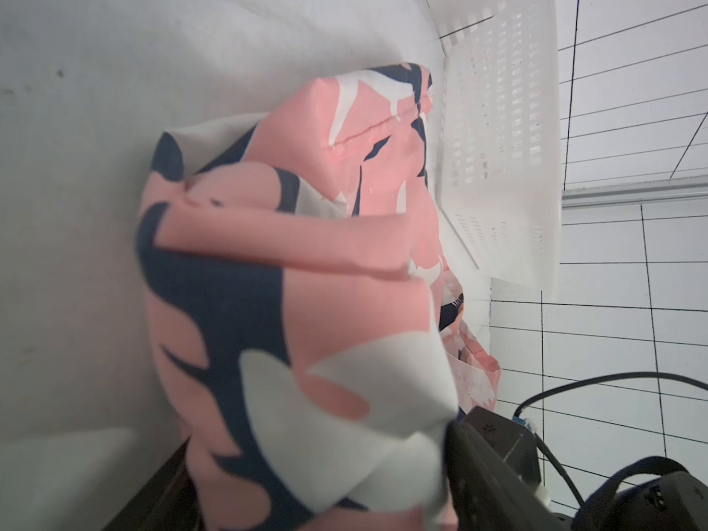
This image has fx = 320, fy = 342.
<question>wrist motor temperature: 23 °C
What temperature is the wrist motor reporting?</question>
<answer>The wrist motor is reporting 23 °C.</answer>
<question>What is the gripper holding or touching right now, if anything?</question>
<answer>It appears to be gripping a piece of pink, navy and white patterned fabric.</answer>
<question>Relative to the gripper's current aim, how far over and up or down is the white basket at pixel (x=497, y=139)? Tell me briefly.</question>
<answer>Just 167 mm right and 41 mm up.</answer>
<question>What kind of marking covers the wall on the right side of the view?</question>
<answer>The white wall is marked with a grid of thin dark lines.</answer>
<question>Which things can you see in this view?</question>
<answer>Patterned fabric, white perforated basket, white surface, lined white wall, black gripper parts, black cable</answer>
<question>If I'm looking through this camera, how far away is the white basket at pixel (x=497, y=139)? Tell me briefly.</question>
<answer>Depth: 297 mm.</answer>
